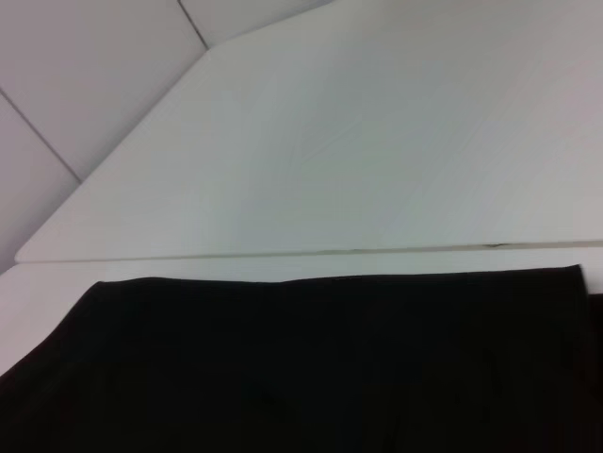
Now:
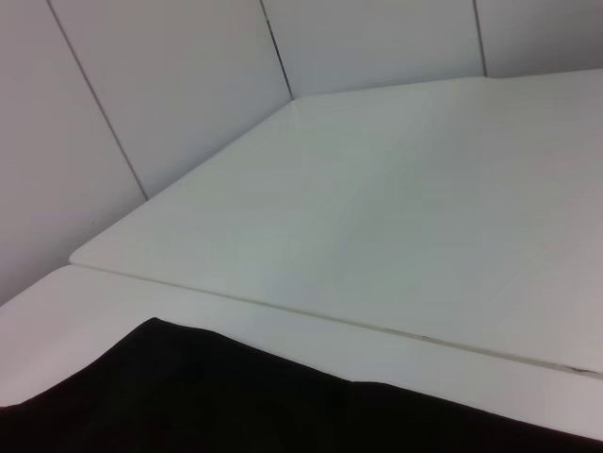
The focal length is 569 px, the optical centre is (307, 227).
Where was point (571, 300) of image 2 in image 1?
[483, 183]
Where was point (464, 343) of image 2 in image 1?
[392, 246]
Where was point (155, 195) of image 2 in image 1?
[88, 176]
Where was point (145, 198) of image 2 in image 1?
[78, 182]
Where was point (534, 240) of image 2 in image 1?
[447, 135]
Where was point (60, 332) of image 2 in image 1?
[19, 329]
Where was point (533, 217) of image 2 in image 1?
[444, 113]
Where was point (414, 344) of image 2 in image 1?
[347, 259]
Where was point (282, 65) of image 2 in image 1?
[188, 17]
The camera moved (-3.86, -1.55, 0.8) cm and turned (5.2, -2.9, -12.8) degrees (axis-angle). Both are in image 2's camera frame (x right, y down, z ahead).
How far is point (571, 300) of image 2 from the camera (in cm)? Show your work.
Same point in image 1: (483, 183)
Lens distortion: small
Without the rotation = (483, 183) rotated by (-5.2, 2.9, 12.8) degrees = (515, 278)
Parallax in x = 515 − 571 = -56 px
Pixels from centre = 515 − 307 = 208 px
Depth = (focal length × move right − pixels from centre × move ahead) ÷ parallax = (569 × (-3.86) − 208 × 0.8) ÷ (-56) = (-2196.34 − 166.4) ÷ (-56) = -2362.74 ÷ (-56) = 42.2 cm
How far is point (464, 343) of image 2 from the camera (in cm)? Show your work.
Same point in image 1: (392, 246)
Lens distortion: small
Without the rotation = (392, 246) rotated by (-5.2, 2.9, 12.8) degrees = (410, 320)
Parallax in x = 410 − 464 = -54 px
Pixels from centre = 410 − 307 = 103 px
Depth = (focal length × move right − pixels from centre × move ahead) ÷ parallax = (569 × (-3.86) − 103 × 0.8) ÷ (-54) = (-2196.34 − 82.4) ÷ (-54) = -2278.74 ÷ (-54) = 42.2 cm
